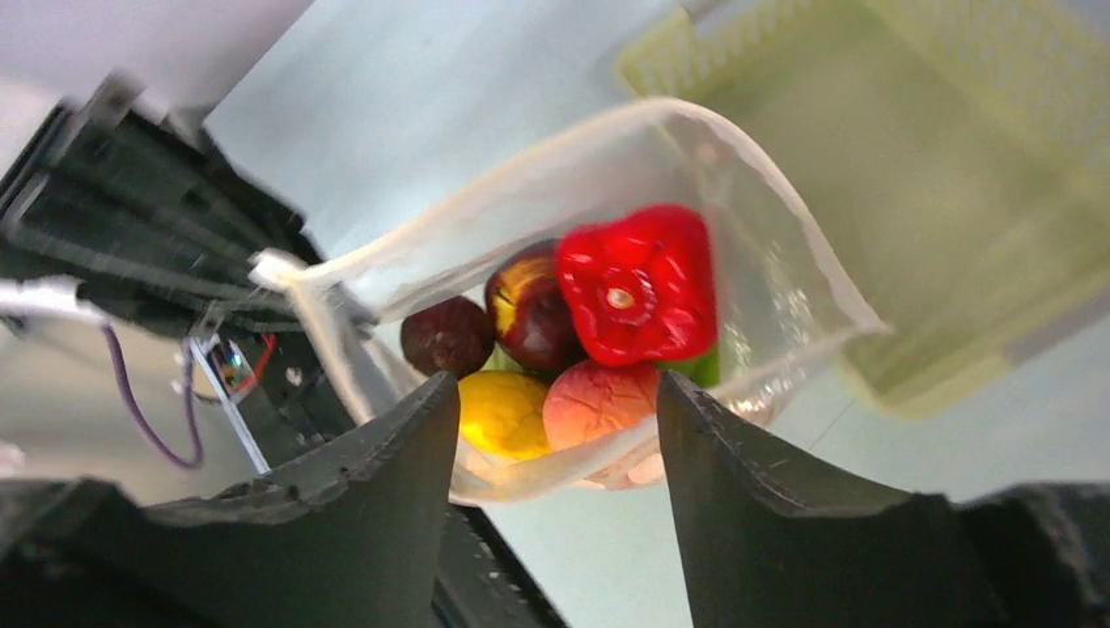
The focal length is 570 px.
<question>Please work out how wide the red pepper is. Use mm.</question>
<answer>64mm</answer>
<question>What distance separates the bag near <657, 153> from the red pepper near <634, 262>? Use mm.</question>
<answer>46mm</answer>
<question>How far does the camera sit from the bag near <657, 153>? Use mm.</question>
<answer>208mm</answer>
